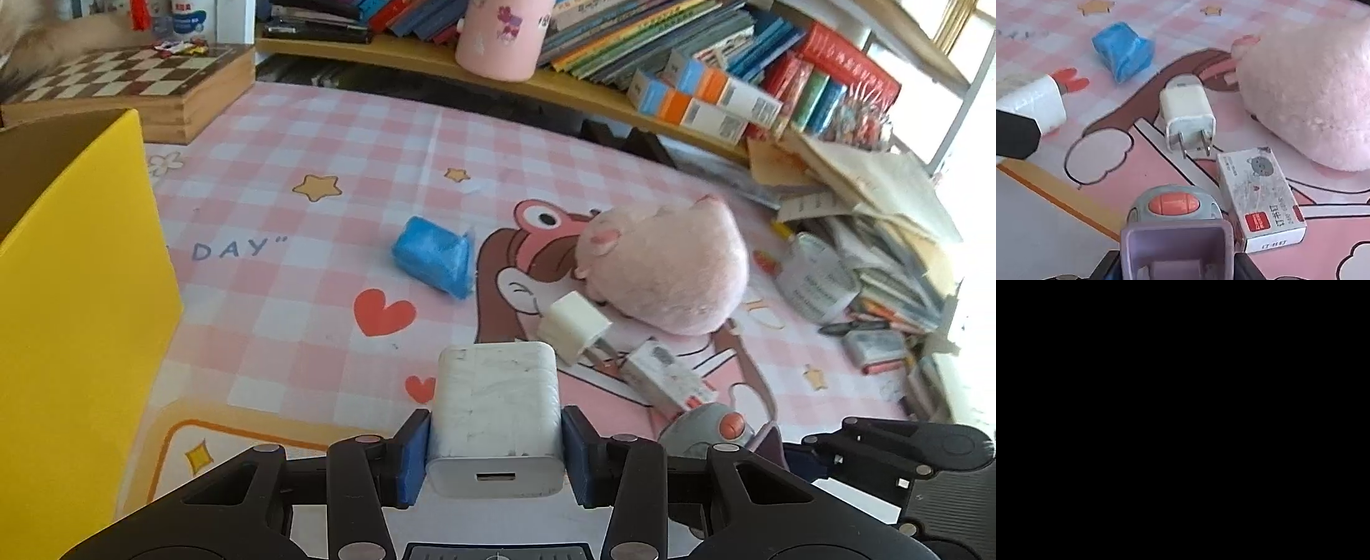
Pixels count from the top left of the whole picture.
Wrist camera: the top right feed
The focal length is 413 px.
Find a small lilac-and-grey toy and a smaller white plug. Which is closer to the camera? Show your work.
Small lilac-and-grey toy: pixel (1172, 277), depth ≈ 12.3 cm
Smaller white plug: pixel (1185, 112), depth ≈ 22.0 cm
Depths: 12.3 < 22.0
Answer: small lilac-and-grey toy
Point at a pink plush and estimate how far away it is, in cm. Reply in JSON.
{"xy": [1339, 95], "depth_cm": 17.9}
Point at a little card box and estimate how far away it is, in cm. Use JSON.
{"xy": [1261, 202], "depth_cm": 18.9}
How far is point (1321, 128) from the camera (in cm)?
19.2
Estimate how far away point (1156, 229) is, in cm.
11.8
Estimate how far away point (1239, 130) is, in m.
0.247
